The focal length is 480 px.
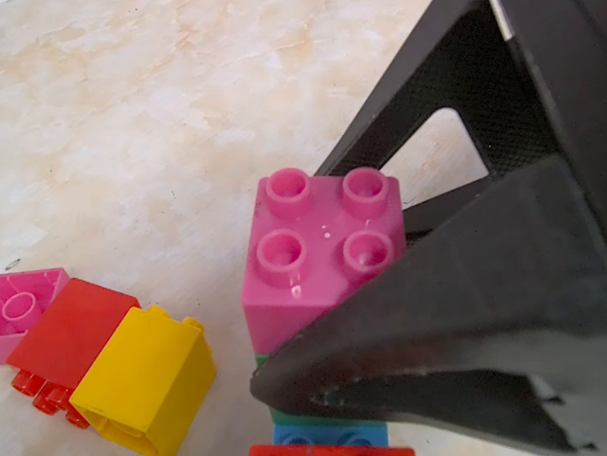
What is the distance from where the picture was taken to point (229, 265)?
233 mm

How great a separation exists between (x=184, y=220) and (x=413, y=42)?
0.587 feet

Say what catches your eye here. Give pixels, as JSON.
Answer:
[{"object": "blue brick", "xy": [324, 439]}]

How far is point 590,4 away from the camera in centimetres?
6.6

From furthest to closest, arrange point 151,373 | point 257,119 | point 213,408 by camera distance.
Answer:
point 257,119 > point 213,408 > point 151,373

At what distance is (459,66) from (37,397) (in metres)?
0.180

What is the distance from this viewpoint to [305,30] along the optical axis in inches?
14.86

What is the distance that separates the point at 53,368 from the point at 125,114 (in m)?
0.187

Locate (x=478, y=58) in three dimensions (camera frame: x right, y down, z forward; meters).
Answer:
(0.035, -0.031, 0.093)

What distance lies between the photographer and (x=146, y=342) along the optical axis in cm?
17.4

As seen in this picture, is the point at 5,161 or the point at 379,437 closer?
the point at 379,437

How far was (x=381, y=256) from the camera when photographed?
89 millimetres

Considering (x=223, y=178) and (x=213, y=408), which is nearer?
(x=213, y=408)

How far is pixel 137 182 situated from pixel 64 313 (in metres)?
0.106

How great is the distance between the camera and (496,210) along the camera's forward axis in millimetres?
60

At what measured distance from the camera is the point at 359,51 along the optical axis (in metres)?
0.355

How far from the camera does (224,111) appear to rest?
1.023ft

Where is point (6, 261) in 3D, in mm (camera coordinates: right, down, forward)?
(-146, 15, 239)
